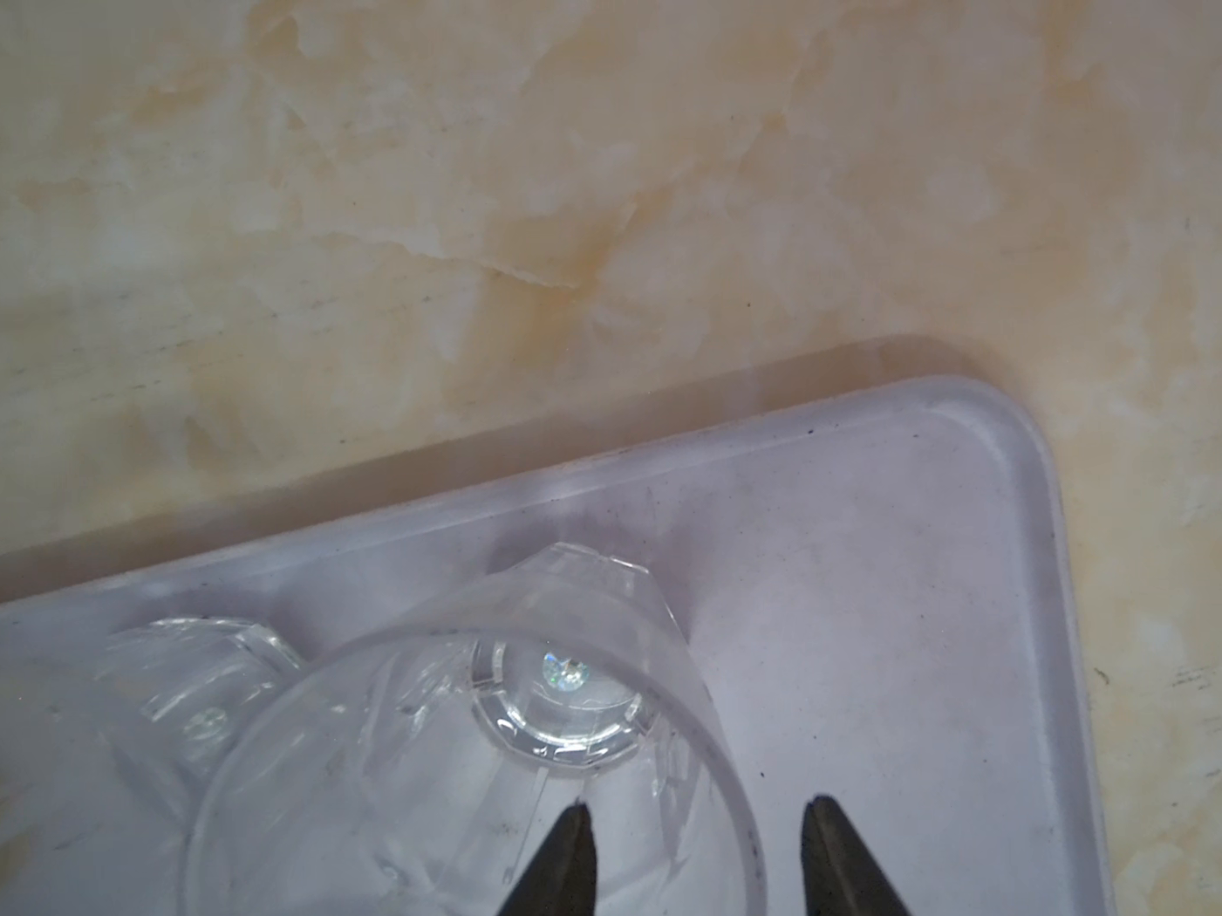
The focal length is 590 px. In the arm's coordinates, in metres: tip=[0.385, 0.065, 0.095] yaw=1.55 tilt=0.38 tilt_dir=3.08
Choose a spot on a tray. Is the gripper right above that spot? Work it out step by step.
Tray: at (846, 532)
Going straight down, the gripper lands at: (686, 655)
Error right in the image: about 0.047 m
Error up in the image: about 0.034 m
Image right, in the arm's axes = (cos(yaw), sin(yaw)) = (cos(1.55), sin(1.55)) = (0.021, 1.000)
Image up, in the arm's axes = (-sin(yaw), cos(yaw)) = (-1.000, 0.021)
Move = error right * image right + error up * image up = 0.047 * (0.021, 1.000) + 0.034 * (-1.000, 0.021) = (-0.033, 0.048) m
Goal = tip + move = (0.385, 0.065) + (-0.033, 0.048) = (0.352, 0.113) m
Distance to move = sqrt((-0.033)^2 + 0.048^2) = 0.058 m
Lined up (within 0.02 m)? 0.058 >= 0.02, so no
